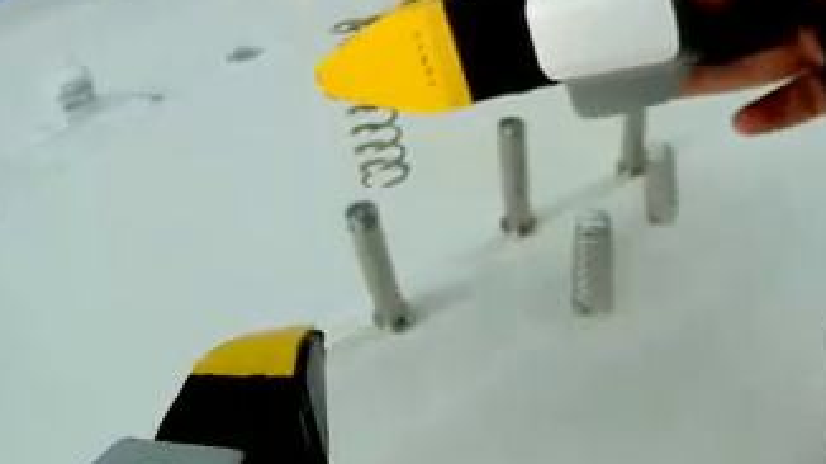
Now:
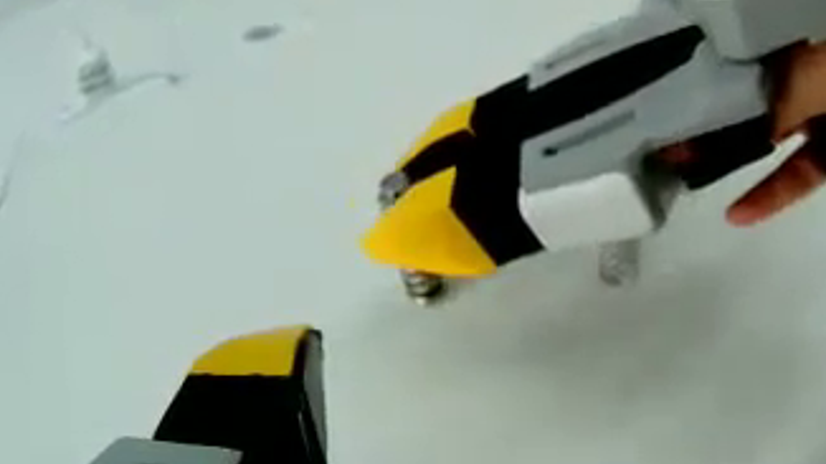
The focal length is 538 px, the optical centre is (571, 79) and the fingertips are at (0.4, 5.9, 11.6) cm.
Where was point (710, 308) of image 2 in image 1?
[701, 327]
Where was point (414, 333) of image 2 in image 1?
[402, 353]
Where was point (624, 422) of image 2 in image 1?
[617, 443]
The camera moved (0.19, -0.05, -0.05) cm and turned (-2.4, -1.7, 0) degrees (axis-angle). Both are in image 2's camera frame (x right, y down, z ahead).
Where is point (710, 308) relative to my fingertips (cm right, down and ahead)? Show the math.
Same point in image 1: (701, 327)
Lens distortion: too large to triangulate
Estimated depth ≈ 19.0 cm
Right of the camera ≈ 5.4 cm
Down from the camera ≈ 8.8 cm
Offset = (right, down, depth) - fingertips = (5.4, 8.8, 19.0) - (0.4, 5.9, 11.6) = (5.0, 2.9, 7.4) cm
Would the fingertips close on that exact spot? no
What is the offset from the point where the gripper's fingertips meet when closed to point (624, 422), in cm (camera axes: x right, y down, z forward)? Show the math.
Same point in image 1: (617, 443)
Lens distortion: too large to triangulate
Estimated depth ≈ 14.9 cm
Right of the camera ≈ 1.7 cm
Down from the camera ≈ 11.1 cm
Offset = (right, down, depth) - fingertips = (1.7, 11.1, 14.9) - (0.4, 5.9, 11.6) = (1.3, 5.2, 3.3) cm
Would the fingertips close on that exact spot? no
